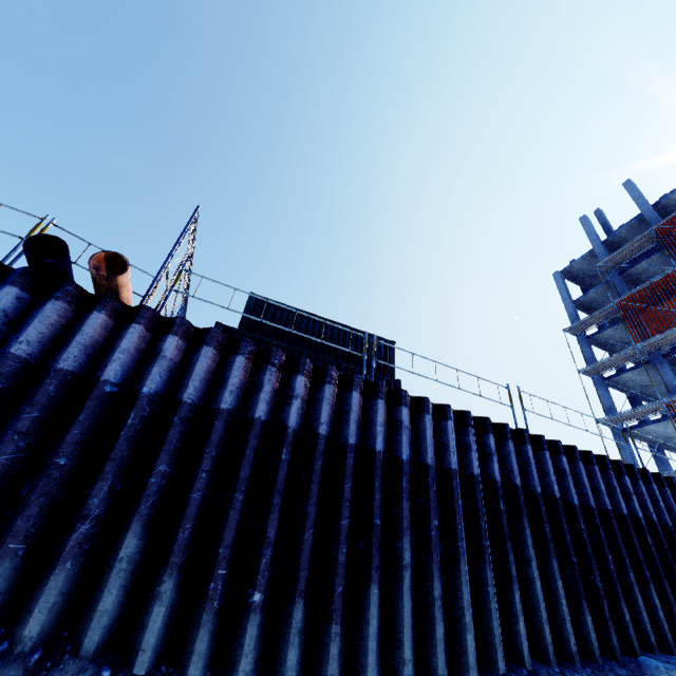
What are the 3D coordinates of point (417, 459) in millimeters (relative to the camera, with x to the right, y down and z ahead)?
(1364, 2087, 5781)

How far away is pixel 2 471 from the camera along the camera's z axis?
11.5 ft

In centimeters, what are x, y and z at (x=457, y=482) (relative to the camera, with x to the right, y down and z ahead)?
(204, 246, 576)

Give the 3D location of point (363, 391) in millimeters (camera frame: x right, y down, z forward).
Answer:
(464, 957, 6062)

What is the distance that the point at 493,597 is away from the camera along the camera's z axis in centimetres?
501

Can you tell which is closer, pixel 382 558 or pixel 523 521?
pixel 382 558

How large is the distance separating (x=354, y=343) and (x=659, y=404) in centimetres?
2059

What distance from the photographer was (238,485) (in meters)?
4.33

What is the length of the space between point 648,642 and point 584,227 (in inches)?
1387

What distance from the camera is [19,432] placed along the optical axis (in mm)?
3691

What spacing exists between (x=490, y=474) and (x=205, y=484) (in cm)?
494

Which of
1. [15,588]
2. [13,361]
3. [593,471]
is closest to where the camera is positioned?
[15,588]

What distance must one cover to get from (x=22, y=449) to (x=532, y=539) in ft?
25.1

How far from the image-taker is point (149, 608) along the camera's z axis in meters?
3.46

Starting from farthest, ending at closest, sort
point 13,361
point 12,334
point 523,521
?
1. point 523,521
2. point 12,334
3. point 13,361

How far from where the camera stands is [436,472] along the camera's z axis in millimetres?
5848

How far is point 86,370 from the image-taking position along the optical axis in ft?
14.4

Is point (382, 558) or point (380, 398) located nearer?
point (382, 558)

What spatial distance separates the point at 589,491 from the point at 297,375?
260 inches

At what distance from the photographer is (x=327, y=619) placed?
159 inches

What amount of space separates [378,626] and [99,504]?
3640mm

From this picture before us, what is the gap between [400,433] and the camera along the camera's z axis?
19.0 ft
